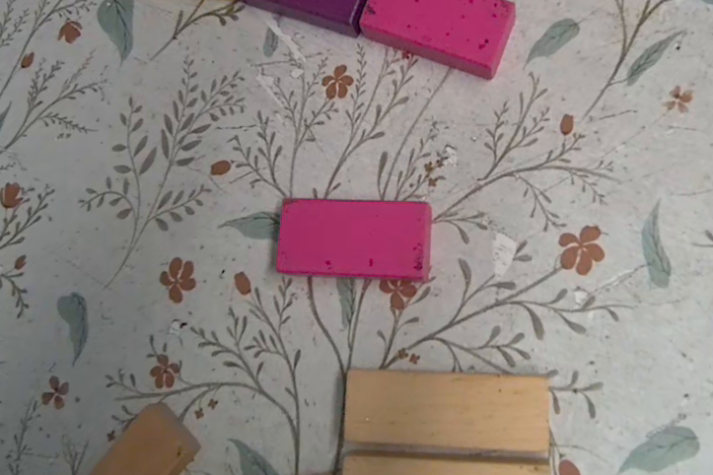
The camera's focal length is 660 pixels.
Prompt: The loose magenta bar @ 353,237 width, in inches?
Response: About 1.1 inches

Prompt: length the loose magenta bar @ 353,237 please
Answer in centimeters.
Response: About 6.1 centimeters

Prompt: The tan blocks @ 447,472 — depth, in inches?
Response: About 9.4 inches

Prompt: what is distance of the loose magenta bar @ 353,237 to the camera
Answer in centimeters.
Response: About 26.0 centimeters

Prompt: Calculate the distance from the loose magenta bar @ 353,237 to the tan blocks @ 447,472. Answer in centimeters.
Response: About 8.8 centimeters

